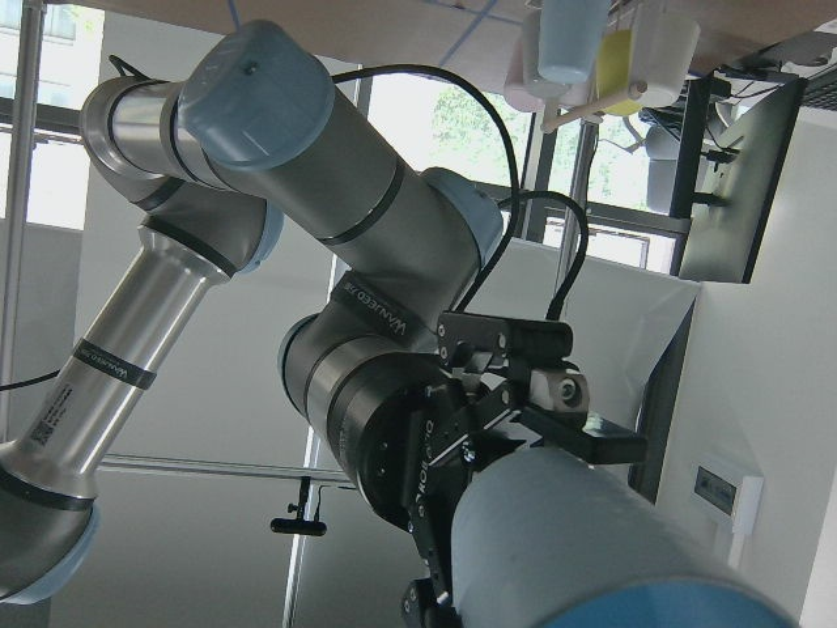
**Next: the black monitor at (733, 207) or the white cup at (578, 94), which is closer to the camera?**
the white cup

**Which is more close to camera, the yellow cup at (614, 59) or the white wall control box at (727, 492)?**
the yellow cup

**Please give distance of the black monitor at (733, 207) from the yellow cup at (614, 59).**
46.6 cm

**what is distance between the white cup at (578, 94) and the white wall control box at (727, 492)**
220.5 cm

